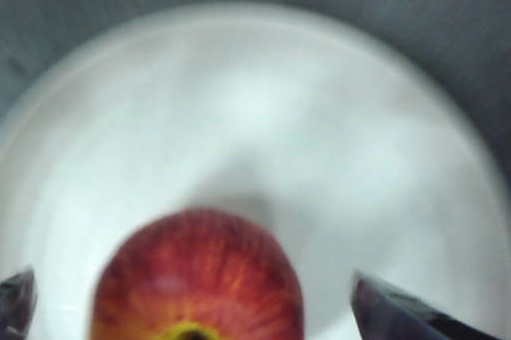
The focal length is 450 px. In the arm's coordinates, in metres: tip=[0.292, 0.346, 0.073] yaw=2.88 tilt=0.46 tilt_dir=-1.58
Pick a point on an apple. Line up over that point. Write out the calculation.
Apple: at (197, 331)
Spot straight below the gripper: (196, 282)
Error right in the image ≈ 0.001 m
Error up in the image ≈ -0.012 m
Image right, in the arm's axes = (cos(yaw), sin(yaw)) = (cos(2.88), sin(2.88)) = (-0.966, 0.259)
Image up, in the arm's axes = (-sin(yaw), cos(yaw)) = (-0.259, -0.966)
Move = error right * image right + error up * image up = 0.001 * (-0.966, 0.259) + (-0.012) * (-0.259, -0.966) = (0.002, 0.012) m
Target = tip + move = (0.292, 0.346) + (0.002, 0.012) = (0.294, 0.358) m
Distance to move = sqrt(0.002^2 + 0.012^2) = 0.012 m
Already lined up (within 0.02 m)? 0.012 < 0.02, so yes
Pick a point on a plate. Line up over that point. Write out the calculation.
Plate: at (270, 134)
Spot straight below the gripper: (196, 282)
Error right in the image ≈ 0.022 m
Error up in the image ≈ 0.052 m
Image right, in the arm's axes = (cos(yaw), sin(yaw)) = (cos(2.88), sin(2.88)) = (-0.966, 0.259)
Image up, in the arm's axes = (-sin(yaw), cos(yaw)) = (-0.259, -0.966)
Move = error right * image right + error up * image up = 0.022 * (-0.966, 0.259) + 0.052 * (-0.259, -0.966) = (-0.035, -0.045) m
Target = tip + move = (0.292, 0.346) + (-0.035, -0.045) = (0.257, 0.301) m
Distance to move = sqrt((-0.035)^2 + (-0.045)^2) = 0.057 m
Already lined up (within 0.02 m)? 0.057 >= 0.02, so no
